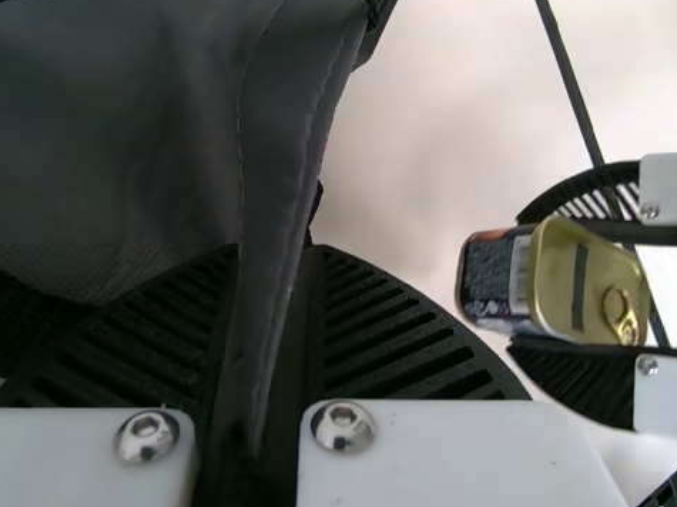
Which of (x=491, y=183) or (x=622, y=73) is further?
(x=622, y=73)

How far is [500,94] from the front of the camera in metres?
0.451

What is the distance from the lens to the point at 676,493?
1.658 feet

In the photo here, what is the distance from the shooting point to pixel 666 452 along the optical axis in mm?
504

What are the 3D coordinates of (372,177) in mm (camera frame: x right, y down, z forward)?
(23, -52, 378)

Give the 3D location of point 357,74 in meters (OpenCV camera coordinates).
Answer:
(0.013, -0.125, 0.382)

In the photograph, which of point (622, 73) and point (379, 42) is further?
point (622, 73)

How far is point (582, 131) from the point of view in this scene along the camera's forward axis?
19.69 inches

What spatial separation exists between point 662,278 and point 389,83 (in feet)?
1.092

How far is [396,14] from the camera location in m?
0.409

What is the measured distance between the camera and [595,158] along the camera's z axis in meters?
0.505

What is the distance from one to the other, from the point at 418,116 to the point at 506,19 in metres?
0.148

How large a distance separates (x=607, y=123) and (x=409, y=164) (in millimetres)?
248

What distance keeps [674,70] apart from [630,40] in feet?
0.251

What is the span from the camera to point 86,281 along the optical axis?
212 millimetres

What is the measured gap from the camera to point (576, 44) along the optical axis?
0.516m

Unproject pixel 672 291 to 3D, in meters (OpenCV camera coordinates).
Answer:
(0.315, 0.035, 0.538)

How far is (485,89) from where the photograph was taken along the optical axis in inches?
17.43

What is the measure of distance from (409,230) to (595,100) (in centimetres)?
26.5

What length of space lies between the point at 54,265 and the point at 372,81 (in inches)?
10.21
